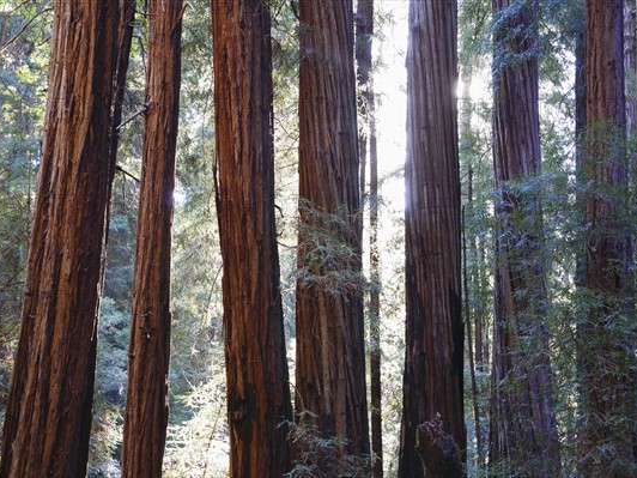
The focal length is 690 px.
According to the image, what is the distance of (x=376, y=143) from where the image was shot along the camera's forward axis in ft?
37.1

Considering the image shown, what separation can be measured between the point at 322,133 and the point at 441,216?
4.36ft

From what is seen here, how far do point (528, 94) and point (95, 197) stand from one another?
538 cm

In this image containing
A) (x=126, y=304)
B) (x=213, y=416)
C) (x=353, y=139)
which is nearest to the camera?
(x=353, y=139)

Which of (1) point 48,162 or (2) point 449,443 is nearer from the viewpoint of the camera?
(2) point 449,443

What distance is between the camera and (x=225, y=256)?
5.02 metres

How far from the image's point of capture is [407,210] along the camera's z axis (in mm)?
6281

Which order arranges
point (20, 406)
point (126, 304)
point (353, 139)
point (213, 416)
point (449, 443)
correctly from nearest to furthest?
point (449, 443), point (20, 406), point (353, 139), point (213, 416), point (126, 304)

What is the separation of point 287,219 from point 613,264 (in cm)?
261

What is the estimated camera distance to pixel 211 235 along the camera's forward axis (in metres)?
7.62

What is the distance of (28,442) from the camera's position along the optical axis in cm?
441

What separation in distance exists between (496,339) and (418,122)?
2779 millimetres

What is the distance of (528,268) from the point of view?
18.7ft

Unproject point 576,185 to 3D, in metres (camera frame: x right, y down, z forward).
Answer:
(2.04, -0.43, 5.37)

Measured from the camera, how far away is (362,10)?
1052 centimetres

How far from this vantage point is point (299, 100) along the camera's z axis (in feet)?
19.4

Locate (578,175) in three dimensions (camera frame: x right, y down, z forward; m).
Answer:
(2.11, -0.51, 5.50)

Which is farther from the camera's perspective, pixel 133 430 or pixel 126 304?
pixel 126 304

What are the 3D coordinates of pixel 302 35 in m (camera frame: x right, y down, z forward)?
(-0.14, -1.76, 5.92)

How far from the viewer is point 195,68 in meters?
7.81

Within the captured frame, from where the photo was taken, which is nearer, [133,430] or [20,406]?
[20,406]

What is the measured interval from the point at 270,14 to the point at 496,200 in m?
3.07

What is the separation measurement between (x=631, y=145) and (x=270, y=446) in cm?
362
